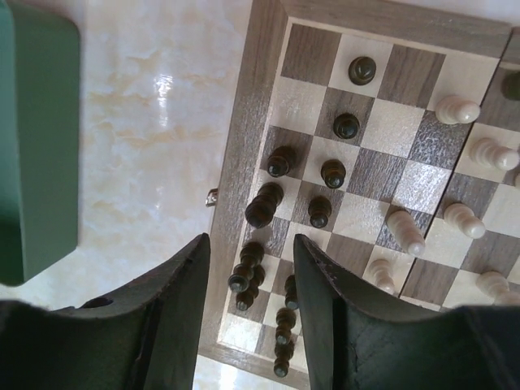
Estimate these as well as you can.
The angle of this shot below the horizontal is 70 deg.
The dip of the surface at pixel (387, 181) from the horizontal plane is 0 deg.
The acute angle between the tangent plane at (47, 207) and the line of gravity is 3 deg.
